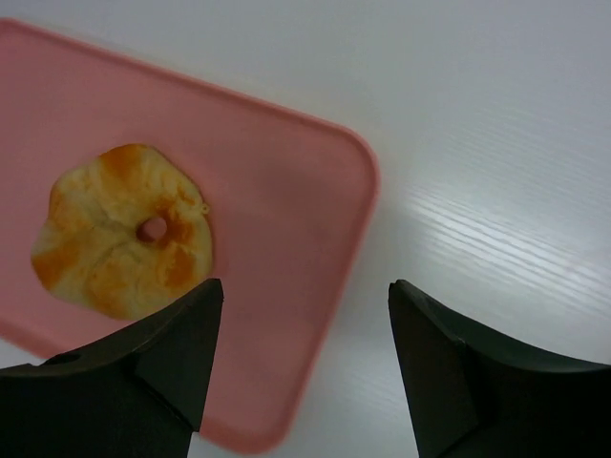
Question: What's the length of the vector from the tray at pixel 278,191 to the bread at pixel 118,234? A rough figure will do. Say it as you would aloud.
Answer: Ten centimetres

Question: Which is the far one, the surface at 136,427 or the tray at pixel 278,191?
Answer: The tray at pixel 278,191

Question: How far is the surface at 111,296 to the surface at 443,344? A rough figure will do. Say it as you would aloud.
Answer: Twenty centimetres

